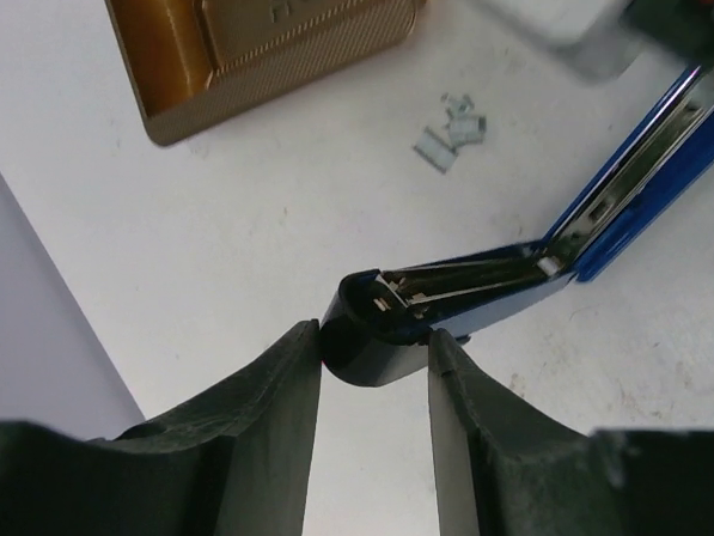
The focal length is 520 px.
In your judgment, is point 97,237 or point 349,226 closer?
point 349,226

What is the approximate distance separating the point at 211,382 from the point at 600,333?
0.311 metres

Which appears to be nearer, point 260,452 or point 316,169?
point 260,452

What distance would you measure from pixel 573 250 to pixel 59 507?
0.756 ft

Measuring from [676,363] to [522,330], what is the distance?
0.078 meters

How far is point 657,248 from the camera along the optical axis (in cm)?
23.8

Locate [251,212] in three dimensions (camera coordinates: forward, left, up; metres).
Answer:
(0.370, 0.073, 0.039)

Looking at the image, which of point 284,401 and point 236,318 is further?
point 236,318

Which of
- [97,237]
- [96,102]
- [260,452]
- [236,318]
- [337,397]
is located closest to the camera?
[260,452]

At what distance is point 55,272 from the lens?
52.9 cm

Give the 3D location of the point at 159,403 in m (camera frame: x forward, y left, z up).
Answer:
(0.485, 0.180, -0.125)

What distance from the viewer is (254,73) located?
0.915 feet

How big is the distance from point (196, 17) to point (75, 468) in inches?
14.34

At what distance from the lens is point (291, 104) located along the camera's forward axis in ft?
1.084

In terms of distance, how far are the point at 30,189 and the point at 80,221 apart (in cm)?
7.7

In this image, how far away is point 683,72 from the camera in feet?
0.710

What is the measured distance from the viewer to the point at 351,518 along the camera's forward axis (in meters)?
0.389

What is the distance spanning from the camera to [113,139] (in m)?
0.431

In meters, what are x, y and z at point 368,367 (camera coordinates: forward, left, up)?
(0.140, -0.004, -0.027)

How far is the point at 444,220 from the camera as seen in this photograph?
0.962ft

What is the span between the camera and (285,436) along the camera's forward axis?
0.096 m

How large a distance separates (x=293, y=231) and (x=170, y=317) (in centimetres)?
16.1

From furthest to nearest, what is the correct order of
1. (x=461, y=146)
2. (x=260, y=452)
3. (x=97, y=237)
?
(x=97, y=237)
(x=461, y=146)
(x=260, y=452)
